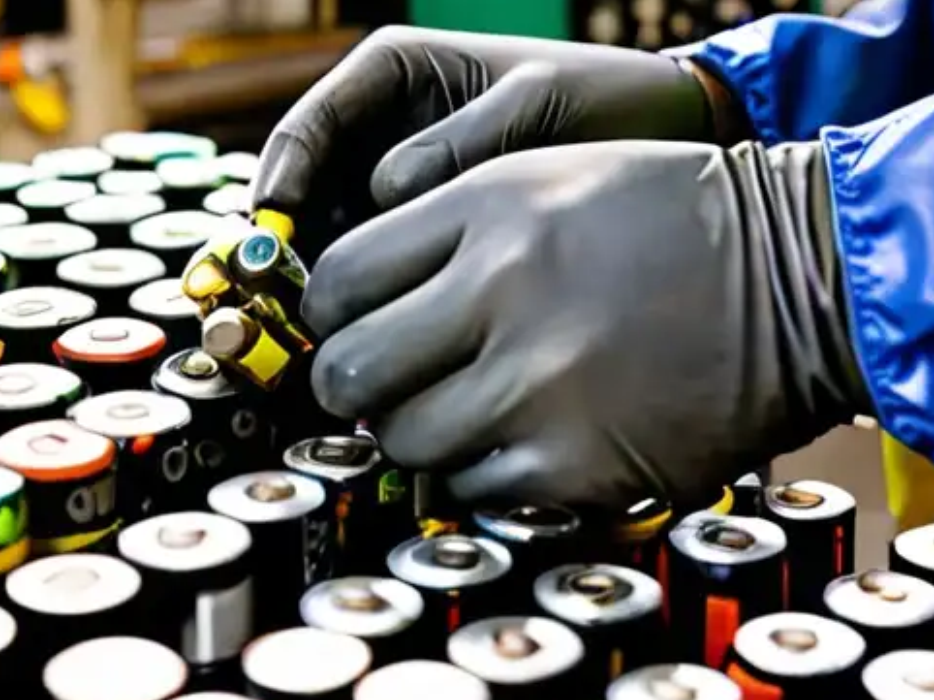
**Question:** Any idea how wide the gray rubber glove near 595,320 is, in inches? Number only.
**Answer:** 4.5

**Question:** Estimate how far from the lens the gray rubber glove near 595,320 is. Report lengths in inches. Number only.
**Answer:** 36.5

